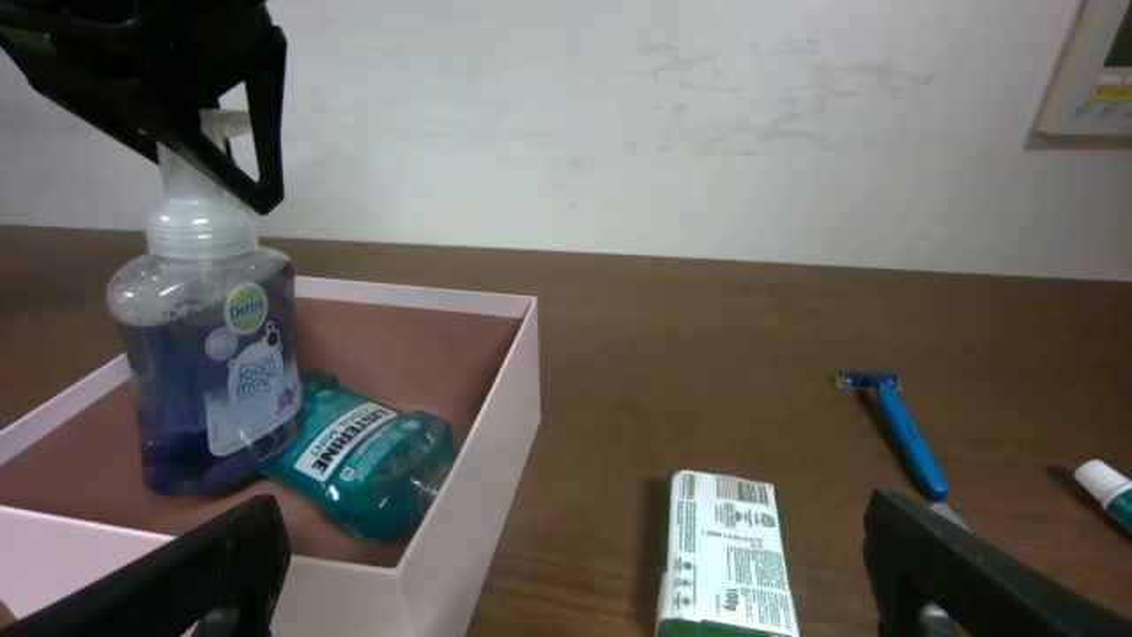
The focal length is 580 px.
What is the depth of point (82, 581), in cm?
20.9
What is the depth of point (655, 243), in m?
0.63
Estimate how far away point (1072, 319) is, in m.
0.51
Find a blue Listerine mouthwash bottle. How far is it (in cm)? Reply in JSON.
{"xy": [367, 460], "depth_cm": 29.7}
